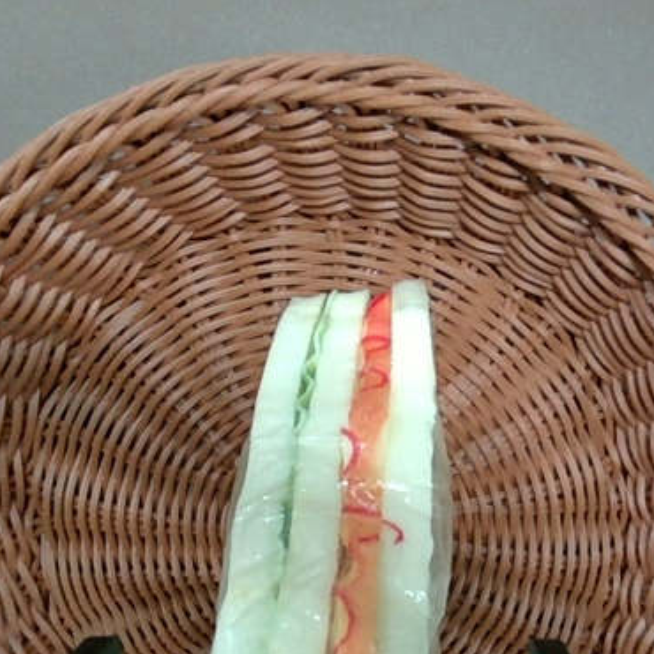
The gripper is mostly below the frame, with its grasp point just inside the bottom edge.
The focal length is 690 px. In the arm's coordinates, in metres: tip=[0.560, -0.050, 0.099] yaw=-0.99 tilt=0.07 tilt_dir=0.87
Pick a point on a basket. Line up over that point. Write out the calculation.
Basket: at (52, 403)
Spot straight below the gripper: (330, 649)
Gap right in the image ≈ -0.108 m
Gap up in the image ≈ 0.056 m
Image right, in the arm's axes = (cos(yaw), sin(yaw)) = (cos(-0.99), sin(-0.99)) = (0.549, -0.836)
Image up, in the arm's axes = (-sin(yaw), cos(yaw)) = (0.836, 0.549)
Move = gap right × image right + gap up × image up = -0.108 × (0.549, -0.836) + 0.056 × (0.836, 0.549) = (-0.012, 0.121) m
Target = tip + move = (0.560, -0.050) + (-0.012, 0.121) = (0.548, 0.071) m
Length of the move = √((-0.012)² + 0.121²) = 0.122 m
Lined up before moving (within 0.02 m)? 0.122 ≥ 0.02, so no
